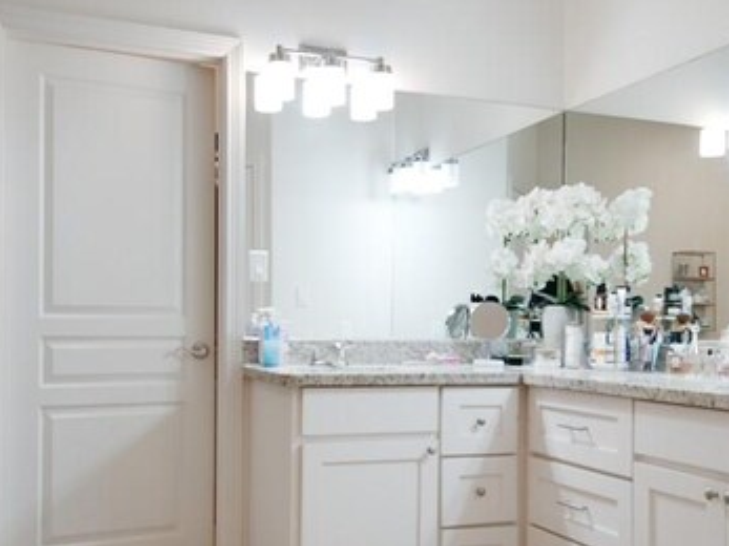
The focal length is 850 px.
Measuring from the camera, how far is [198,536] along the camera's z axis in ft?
10.2

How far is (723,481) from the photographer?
2.02 meters

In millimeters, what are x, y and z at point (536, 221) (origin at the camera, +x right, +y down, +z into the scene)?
(688, -203, 3407)

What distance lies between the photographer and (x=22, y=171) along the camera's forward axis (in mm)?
2937

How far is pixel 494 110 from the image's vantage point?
358 centimetres

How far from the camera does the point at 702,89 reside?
2918 mm

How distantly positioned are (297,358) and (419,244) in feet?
2.26

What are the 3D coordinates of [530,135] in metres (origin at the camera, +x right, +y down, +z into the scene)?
(0.70, -0.58, 3.62)

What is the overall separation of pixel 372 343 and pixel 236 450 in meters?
0.67

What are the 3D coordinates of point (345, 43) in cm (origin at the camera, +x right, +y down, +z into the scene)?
(-7, -89, 335)

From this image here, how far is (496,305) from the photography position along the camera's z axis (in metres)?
3.48

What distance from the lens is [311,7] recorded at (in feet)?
10.8

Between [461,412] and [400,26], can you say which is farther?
[400,26]

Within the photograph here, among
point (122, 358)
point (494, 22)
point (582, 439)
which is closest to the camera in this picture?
point (582, 439)

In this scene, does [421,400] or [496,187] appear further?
[496,187]

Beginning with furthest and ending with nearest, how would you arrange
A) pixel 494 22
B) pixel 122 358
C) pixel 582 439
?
pixel 494 22 → pixel 122 358 → pixel 582 439

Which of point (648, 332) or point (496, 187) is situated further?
point (496, 187)

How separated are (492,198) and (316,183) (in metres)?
0.76

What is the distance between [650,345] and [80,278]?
6.59ft

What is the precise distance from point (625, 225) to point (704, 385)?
3.32ft

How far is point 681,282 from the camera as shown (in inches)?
116

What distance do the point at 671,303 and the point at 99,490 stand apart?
212 cm

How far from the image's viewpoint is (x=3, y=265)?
113 inches
